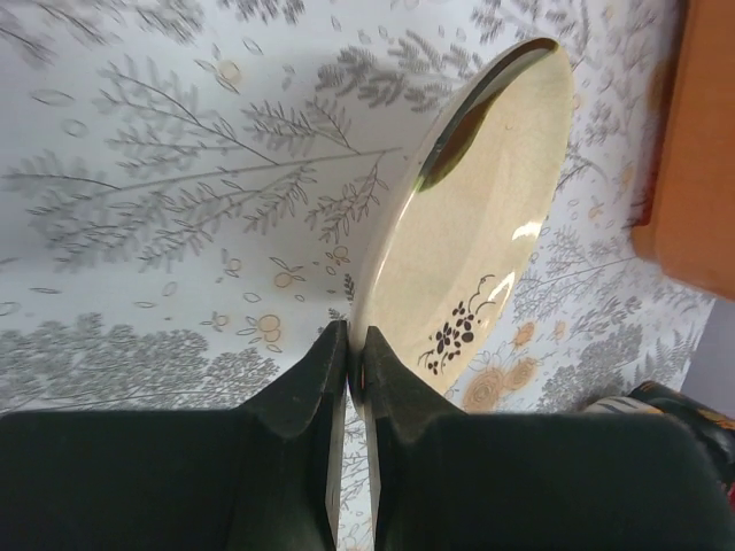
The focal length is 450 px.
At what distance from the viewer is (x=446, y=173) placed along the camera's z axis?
0.16 metres

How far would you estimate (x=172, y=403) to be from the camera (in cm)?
22.0

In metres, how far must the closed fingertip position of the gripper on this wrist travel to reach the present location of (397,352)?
0.05

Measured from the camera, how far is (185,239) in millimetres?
196

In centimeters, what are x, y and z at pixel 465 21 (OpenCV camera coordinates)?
(5.5, -13.3, 22.9)

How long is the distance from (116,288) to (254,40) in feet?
0.39

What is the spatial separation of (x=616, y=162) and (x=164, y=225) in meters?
0.32

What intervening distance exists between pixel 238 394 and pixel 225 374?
0.048 ft

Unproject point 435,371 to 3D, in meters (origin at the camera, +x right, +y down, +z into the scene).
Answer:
(0.037, 0.043, 0.214)

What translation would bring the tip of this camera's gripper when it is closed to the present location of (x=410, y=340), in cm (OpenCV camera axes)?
(2.4, 0.9, 4.9)

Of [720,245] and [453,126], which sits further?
[720,245]

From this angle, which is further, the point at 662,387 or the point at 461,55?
the point at 662,387

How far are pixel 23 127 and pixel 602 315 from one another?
1.392 feet

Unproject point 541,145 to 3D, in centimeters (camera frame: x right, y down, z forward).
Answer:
(8.0, -5.9, 19.6)

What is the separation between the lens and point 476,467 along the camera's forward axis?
1.25 inches

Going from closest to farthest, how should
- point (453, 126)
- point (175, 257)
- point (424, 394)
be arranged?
1. point (424, 394)
2. point (453, 126)
3. point (175, 257)

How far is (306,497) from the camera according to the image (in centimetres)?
6.3

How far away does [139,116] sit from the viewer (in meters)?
0.17

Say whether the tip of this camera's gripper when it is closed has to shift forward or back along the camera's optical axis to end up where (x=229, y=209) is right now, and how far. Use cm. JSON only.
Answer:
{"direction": "forward", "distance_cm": 5.2}

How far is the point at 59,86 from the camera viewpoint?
157 millimetres

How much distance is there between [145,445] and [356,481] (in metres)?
0.30

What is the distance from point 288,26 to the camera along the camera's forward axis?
0.616 ft

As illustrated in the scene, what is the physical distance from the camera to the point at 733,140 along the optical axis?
28.5cm

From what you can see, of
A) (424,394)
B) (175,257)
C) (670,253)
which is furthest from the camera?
(670,253)

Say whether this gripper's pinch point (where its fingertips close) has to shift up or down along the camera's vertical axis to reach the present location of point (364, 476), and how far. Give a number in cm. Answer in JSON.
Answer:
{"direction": "down", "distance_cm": 11.9}

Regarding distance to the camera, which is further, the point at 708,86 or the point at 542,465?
the point at 708,86

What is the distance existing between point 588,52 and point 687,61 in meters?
0.08
